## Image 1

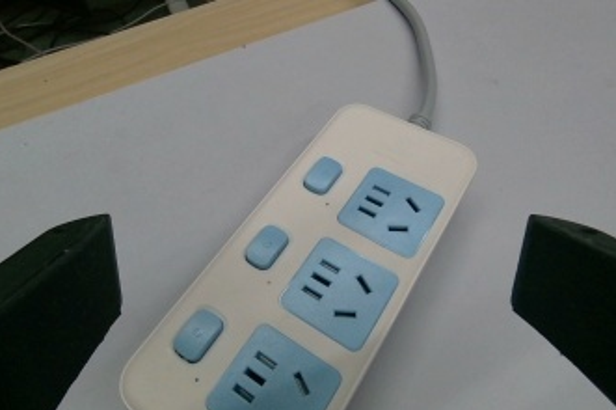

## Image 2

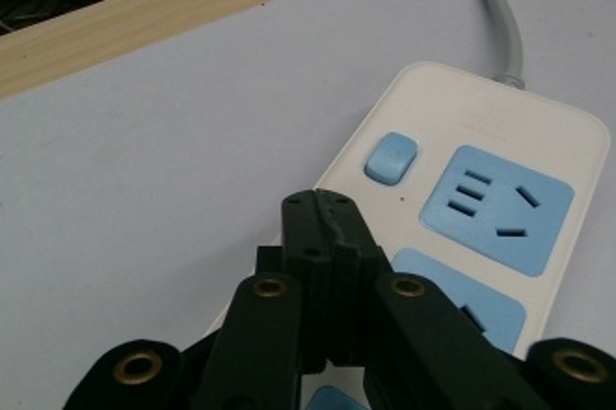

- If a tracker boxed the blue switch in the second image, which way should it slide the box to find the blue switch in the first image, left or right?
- Left
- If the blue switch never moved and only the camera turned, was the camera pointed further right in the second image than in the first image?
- No
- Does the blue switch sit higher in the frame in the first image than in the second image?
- No
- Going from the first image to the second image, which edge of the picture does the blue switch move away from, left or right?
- Left
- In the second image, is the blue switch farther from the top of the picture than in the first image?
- No
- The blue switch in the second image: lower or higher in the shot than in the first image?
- Higher
